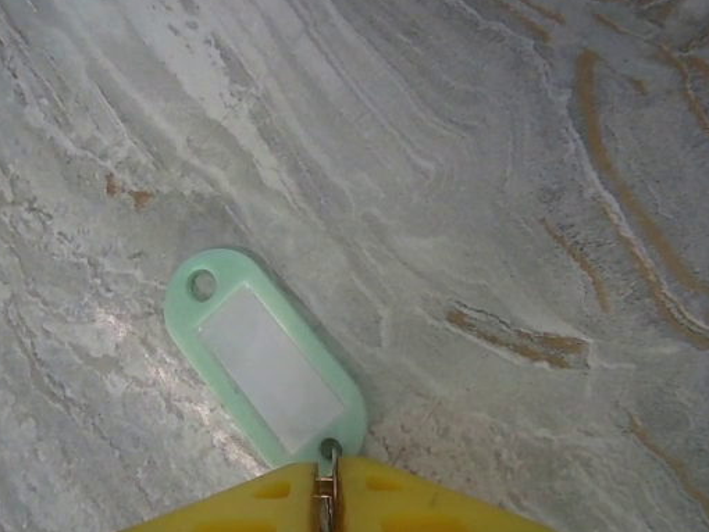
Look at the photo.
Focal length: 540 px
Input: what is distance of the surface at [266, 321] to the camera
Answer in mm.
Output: 103 millimetres
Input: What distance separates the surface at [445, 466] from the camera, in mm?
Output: 96 millimetres
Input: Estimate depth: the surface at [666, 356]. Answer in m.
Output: 0.090 metres
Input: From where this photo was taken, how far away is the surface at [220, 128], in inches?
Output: 4.2 inches
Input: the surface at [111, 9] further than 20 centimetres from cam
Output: nope
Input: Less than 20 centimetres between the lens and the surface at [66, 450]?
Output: yep
